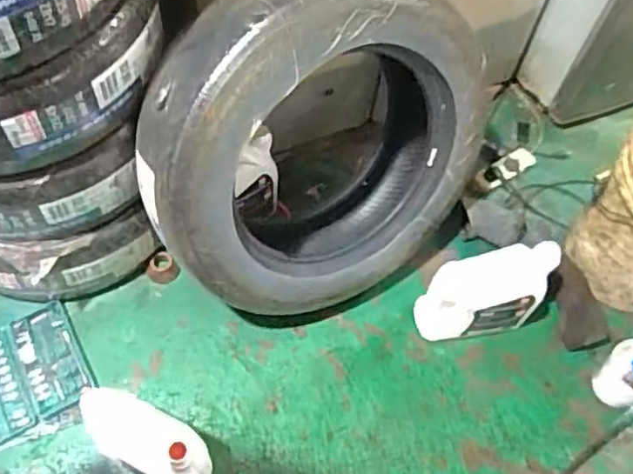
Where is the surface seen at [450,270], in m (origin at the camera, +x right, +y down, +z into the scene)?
(0.270, 0.066, 1.379)

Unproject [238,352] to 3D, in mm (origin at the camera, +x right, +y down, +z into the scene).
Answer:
(-173, 250, 1432)

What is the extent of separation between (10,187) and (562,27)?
1.341m

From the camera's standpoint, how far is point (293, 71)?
40.73 inches

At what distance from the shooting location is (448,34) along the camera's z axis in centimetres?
114.5

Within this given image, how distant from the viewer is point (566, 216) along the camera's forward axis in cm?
167.2

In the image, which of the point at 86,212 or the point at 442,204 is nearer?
the point at 86,212

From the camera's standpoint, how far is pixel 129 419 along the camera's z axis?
1.104m

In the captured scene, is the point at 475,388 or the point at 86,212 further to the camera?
the point at 475,388

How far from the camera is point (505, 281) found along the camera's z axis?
1344 mm

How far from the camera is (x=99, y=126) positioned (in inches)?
43.32

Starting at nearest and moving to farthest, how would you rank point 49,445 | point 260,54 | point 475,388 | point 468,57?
point 260,54 < point 468,57 < point 49,445 < point 475,388

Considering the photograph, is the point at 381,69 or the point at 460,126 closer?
the point at 460,126

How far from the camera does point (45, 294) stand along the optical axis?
57.02 inches

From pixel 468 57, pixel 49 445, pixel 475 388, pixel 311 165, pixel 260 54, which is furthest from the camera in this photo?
pixel 311 165

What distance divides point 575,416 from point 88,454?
1006 millimetres

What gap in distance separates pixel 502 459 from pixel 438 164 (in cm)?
61.4

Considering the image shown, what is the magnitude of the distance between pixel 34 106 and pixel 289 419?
82.0 cm

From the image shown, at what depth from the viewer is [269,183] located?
1514 millimetres

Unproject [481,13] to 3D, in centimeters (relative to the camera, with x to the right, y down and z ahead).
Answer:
(41.4, -56.8, 167.7)

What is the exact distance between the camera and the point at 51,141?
1.048m

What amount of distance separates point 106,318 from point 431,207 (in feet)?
2.491

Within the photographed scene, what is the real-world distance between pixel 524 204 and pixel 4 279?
123.1 cm
